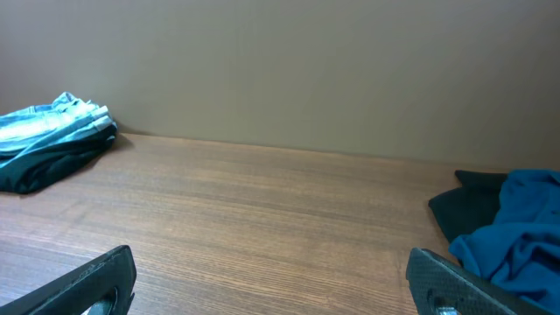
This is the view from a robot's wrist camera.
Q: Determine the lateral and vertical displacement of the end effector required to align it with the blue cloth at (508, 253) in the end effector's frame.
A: In gripper coordinates, pointing the fingers straight at the blue cloth at (508, 253) calls for a shift of 22.2 centimetres right and 12.6 centimetres down.
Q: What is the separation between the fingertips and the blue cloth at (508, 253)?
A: Measured from the fingertips, the blue cloth at (508, 253) is 29.0 centimetres away.
